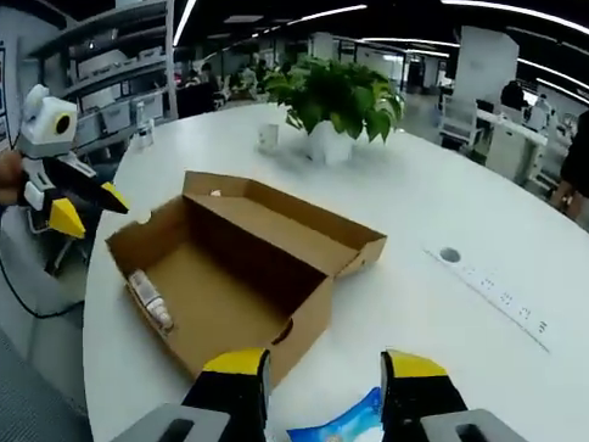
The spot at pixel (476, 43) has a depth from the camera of 3.23 m.
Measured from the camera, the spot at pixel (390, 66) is 4.99 m away.
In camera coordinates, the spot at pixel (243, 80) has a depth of 5.49 m.
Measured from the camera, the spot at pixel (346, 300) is 0.33 m away.
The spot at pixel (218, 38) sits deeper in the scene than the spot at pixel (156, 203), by 4.42 m.
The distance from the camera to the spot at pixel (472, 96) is 3.82 m.
